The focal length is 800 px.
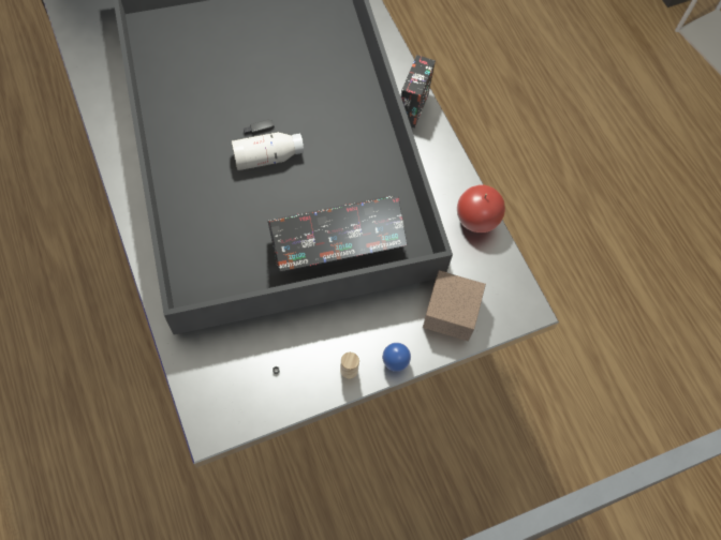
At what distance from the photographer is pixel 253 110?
4.204ft

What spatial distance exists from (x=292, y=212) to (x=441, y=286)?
258mm

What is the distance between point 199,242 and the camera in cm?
117.9

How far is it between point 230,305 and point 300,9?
22.97 inches

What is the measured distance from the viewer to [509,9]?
103.24 inches

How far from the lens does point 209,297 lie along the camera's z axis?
114.3 cm

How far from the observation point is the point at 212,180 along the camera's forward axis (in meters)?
1.22

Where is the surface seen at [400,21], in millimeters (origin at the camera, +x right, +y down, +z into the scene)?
(129, -798, 2581)

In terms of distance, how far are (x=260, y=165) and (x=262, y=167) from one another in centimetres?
1.8

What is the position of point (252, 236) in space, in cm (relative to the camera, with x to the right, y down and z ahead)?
(-16.0, -5.0, 118.7)

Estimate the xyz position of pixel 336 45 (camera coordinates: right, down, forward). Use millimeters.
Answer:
(-41, -377, 1344)

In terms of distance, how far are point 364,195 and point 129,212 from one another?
14.02 inches

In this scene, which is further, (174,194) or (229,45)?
(229,45)

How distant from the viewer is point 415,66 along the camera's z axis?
122.9 centimetres

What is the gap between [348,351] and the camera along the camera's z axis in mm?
1079

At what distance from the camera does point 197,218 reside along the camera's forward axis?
1196 millimetres

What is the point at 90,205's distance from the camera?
88.72 inches

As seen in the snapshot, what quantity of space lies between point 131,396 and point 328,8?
1.14m

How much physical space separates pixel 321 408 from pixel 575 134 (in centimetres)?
162.5
